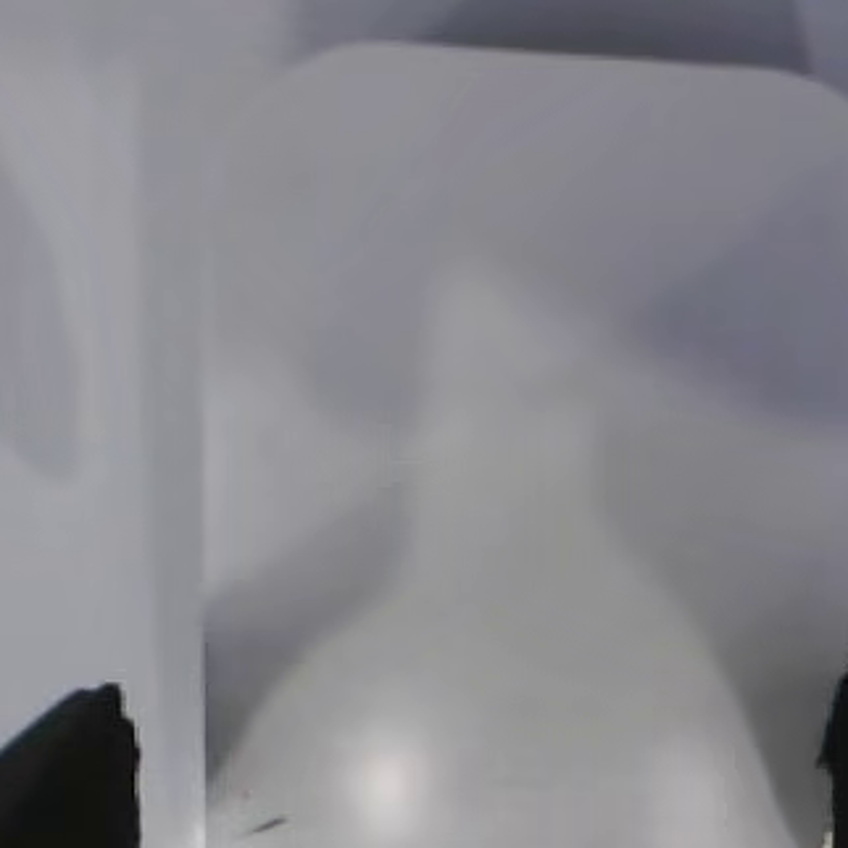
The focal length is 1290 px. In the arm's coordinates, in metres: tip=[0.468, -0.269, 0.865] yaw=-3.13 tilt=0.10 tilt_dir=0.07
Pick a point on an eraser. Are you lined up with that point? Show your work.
Eraser: pixel (551, 620)
Going straight down, the gripper lands at: (485, 708)
Error right in the picture: about 0.006 m
Error up in the picture: about 0.009 m
Picture right, in the arm's axes = (cos(yaw), sin(yaw)) = (cos(-3.13), sin(-3.13)) = (-1.000, -0.012)
Picture up, in the arm's axes = (-sin(yaw), cos(yaw)) = (0.012, -1.000)
Move = error right * picture right + error up * picture up = 0.006 * (-1.000, -0.012) + 0.009 * (0.012, -1.000) = (-0.006, -0.009) m
Goal = tip + move = (0.468, -0.269) + (-0.006, -0.009) = (0.462, -0.278) m
Distance to move = sqrt((-0.006)^2 + (-0.009)^2) = 0.011 m
Lined up (within 0.02 m)? 0.011 < 0.02, so yes
